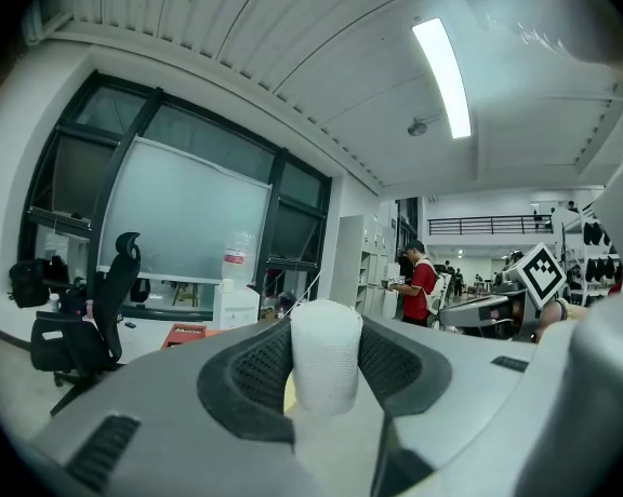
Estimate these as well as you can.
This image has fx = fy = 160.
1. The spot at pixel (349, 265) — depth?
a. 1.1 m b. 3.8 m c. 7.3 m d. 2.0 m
d. 2.0 m
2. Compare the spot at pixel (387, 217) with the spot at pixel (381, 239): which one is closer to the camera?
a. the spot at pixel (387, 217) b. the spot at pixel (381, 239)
b. the spot at pixel (381, 239)
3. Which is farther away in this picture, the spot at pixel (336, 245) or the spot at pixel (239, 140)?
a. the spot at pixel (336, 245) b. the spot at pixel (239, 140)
a. the spot at pixel (336, 245)
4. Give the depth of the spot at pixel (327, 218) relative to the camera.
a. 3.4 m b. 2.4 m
b. 2.4 m
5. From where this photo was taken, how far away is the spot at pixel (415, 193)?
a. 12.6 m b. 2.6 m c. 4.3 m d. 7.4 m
b. 2.6 m
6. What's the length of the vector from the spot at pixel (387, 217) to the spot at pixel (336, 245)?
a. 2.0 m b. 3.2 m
a. 2.0 m
